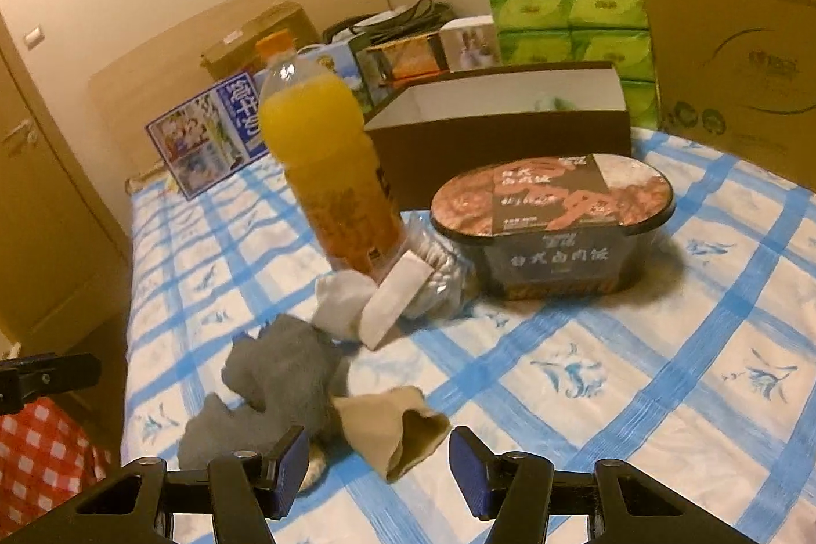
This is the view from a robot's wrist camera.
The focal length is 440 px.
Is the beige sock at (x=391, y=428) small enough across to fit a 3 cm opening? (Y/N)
N
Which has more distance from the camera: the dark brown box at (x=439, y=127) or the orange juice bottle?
the dark brown box
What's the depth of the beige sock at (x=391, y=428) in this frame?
about 28.1 cm
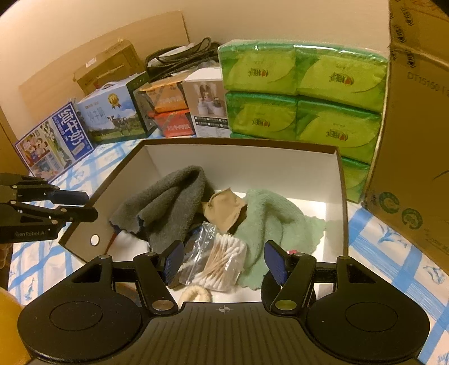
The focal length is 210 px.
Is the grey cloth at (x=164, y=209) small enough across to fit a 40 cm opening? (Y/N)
Y
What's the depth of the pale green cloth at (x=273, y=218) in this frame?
about 27.4 cm
